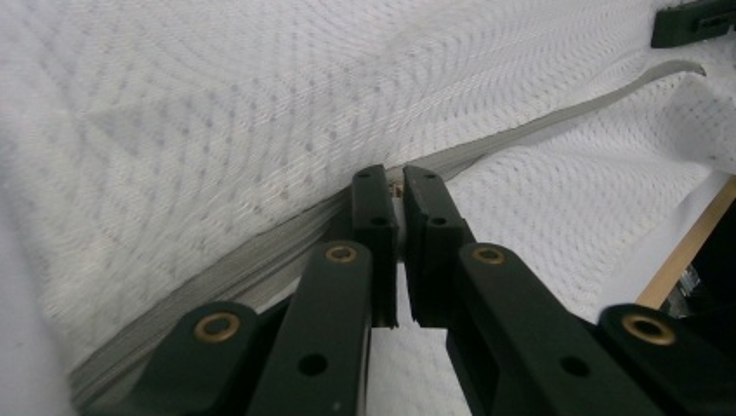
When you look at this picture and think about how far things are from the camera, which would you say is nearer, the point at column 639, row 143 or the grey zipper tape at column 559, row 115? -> The grey zipper tape at column 559, row 115.
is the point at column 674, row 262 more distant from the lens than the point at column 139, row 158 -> Yes.
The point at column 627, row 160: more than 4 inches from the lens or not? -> Yes.
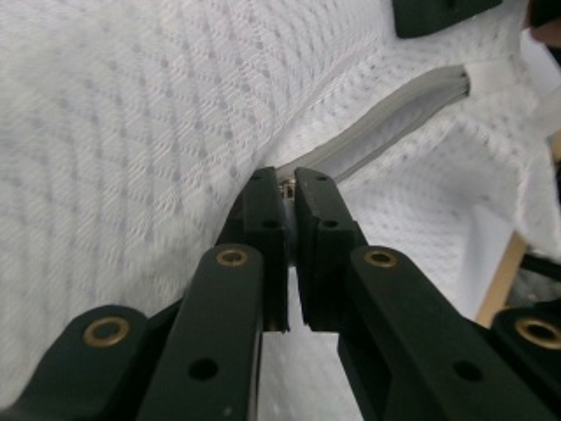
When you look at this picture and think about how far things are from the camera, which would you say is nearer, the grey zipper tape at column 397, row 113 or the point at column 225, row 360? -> The point at column 225, row 360.
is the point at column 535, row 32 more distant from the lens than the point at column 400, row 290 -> Yes.
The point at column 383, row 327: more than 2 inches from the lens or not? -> Yes.
